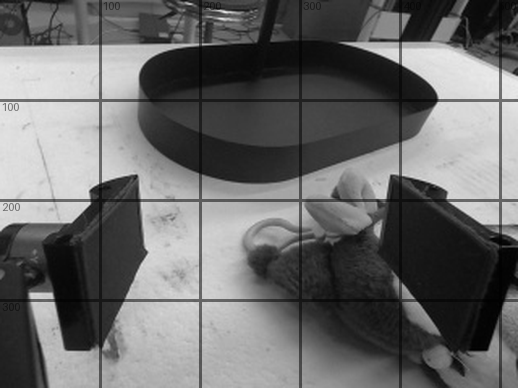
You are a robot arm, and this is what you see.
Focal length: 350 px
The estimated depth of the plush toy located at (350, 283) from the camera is 14.7 centimeters.
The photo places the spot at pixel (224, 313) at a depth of 16.1 centimeters.
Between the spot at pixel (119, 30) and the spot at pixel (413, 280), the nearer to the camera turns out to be the spot at pixel (413, 280).
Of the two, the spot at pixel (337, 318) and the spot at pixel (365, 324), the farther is the spot at pixel (337, 318).
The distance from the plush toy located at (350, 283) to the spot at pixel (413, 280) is 5.0 centimeters.
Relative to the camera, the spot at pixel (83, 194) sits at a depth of 19.4 centimeters.
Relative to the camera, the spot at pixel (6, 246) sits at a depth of 6.7 centimeters.
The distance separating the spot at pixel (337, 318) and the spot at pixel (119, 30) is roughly 232.3 centimeters.
